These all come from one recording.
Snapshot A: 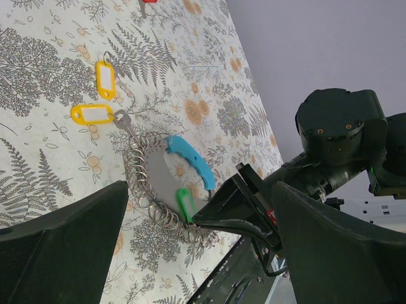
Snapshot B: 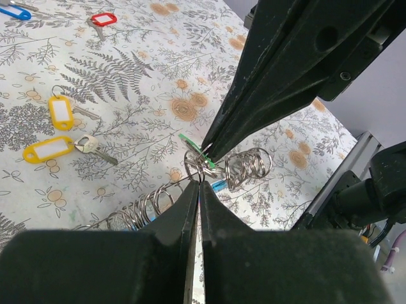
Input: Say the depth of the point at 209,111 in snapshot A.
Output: approx. 47.1 centimeters
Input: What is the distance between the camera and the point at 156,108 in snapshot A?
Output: approx. 35.3 centimeters
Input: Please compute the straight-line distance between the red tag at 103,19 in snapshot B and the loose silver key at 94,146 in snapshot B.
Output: approx. 25.0 centimeters
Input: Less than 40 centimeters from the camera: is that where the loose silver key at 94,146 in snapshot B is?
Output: yes
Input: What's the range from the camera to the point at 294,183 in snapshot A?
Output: approx. 26.6 centimeters
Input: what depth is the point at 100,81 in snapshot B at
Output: approx. 34.3 centimeters
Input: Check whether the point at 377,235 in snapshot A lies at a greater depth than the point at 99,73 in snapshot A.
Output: no
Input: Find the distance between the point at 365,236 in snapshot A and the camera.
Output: approx. 6.8 centimeters
